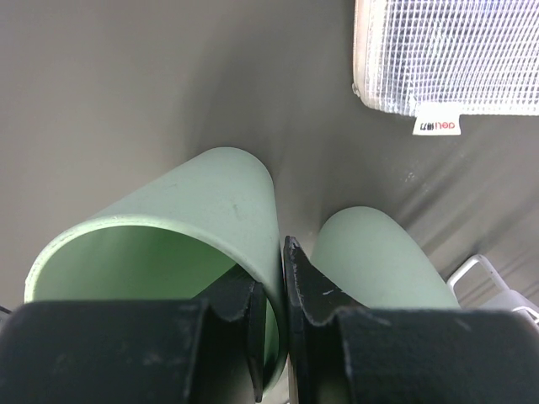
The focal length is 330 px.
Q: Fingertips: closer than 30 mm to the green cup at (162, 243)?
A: no
